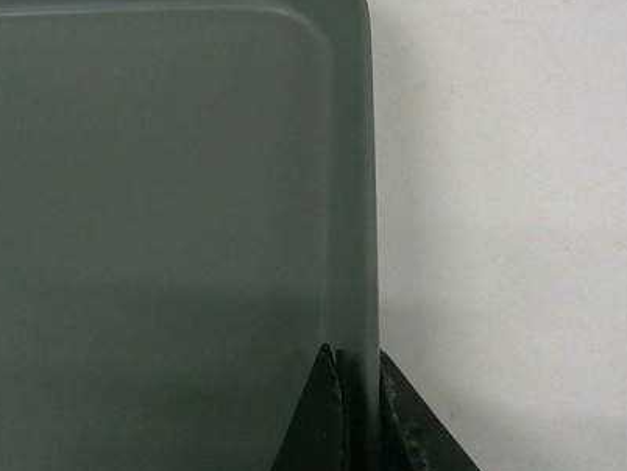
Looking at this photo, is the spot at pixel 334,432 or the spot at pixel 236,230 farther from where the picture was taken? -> the spot at pixel 236,230
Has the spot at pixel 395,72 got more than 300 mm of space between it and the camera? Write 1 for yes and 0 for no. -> 0
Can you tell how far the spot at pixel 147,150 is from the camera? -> 132 mm
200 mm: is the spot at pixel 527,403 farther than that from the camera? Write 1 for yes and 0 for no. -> 0
